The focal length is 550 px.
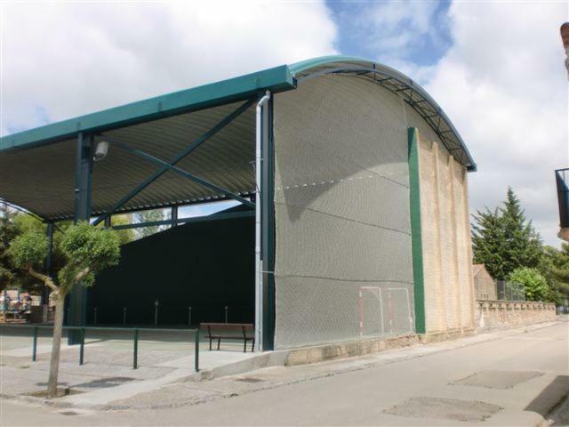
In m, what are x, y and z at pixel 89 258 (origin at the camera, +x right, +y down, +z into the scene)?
(-3.73, 0.86, 10.53)

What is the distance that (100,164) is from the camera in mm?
25234

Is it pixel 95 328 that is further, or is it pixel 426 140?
pixel 426 140

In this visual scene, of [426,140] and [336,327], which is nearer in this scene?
[336,327]

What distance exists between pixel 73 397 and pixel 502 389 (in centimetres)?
795

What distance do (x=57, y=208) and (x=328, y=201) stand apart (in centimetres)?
2211

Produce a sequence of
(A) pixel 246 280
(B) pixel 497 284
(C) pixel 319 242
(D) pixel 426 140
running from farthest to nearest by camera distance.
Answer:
(B) pixel 497 284, (A) pixel 246 280, (D) pixel 426 140, (C) pixel 319 242

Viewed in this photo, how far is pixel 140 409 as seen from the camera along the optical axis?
883cm

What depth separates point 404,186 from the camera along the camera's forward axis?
77.2 ft

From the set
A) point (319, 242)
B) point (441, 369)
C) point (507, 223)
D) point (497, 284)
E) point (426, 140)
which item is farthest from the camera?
point (507, 223)

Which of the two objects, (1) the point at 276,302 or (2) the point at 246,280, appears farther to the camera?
(2) the point at 246,280

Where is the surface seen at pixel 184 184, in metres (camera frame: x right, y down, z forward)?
(-5.34, -1.54, 29.41)

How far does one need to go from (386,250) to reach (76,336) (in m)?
11.4

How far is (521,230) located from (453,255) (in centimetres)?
4366

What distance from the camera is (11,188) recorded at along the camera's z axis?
95.6ft

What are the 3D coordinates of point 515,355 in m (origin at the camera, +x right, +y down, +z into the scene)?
(7.44, 4.57, 17.77)

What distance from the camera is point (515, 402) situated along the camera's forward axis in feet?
29.9

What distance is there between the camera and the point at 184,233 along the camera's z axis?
107 feet

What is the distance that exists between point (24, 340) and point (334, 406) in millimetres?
14366

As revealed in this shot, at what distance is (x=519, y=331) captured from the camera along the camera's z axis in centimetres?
3416

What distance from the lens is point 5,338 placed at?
19.7 m

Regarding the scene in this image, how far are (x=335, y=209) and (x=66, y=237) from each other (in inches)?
366

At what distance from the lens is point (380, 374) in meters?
13.1
